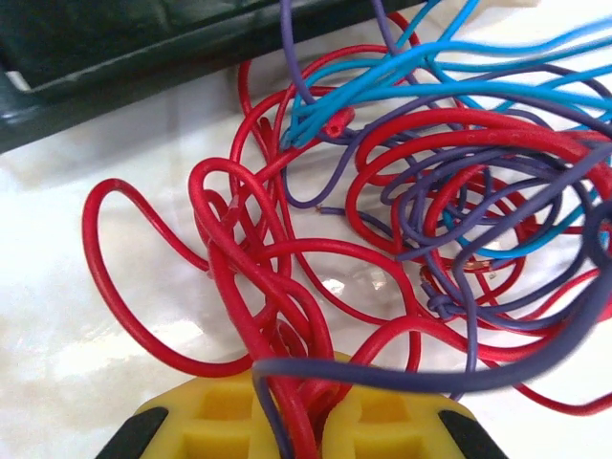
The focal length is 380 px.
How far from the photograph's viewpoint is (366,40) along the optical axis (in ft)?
0.377

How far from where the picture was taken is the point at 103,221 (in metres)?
0.098

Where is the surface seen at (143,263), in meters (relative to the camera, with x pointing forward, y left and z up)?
(0.097, 0.040, -0.008)

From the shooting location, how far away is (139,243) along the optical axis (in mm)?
98

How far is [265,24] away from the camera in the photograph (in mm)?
77

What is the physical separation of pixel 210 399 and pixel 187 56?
0.066 m

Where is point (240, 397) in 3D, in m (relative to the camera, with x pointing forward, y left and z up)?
(0.071, 0.011, -0.031)

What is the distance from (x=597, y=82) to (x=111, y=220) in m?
0.148

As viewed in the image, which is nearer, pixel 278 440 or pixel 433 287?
pixel 278 440

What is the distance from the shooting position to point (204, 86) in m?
0.107

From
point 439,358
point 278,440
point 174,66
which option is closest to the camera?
point 278,440

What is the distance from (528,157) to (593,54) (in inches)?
3.23

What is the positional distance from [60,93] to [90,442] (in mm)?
79

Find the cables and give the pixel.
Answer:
(431, 191)

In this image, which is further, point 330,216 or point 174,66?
point 330,216

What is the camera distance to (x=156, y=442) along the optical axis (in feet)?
0.181

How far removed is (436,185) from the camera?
0.086 metres

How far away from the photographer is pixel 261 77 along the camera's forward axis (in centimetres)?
11.0
